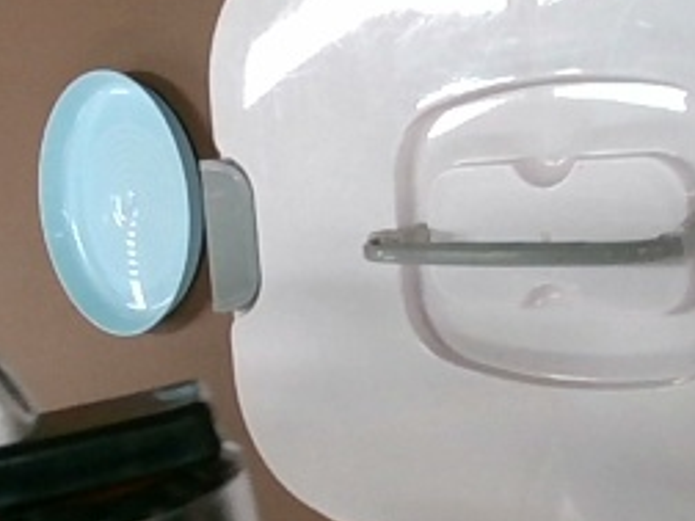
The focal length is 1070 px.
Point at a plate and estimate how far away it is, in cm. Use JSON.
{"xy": [119, 199], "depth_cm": 73.7}
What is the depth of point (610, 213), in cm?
32.6
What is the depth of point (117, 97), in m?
0.715
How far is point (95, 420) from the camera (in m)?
0.162
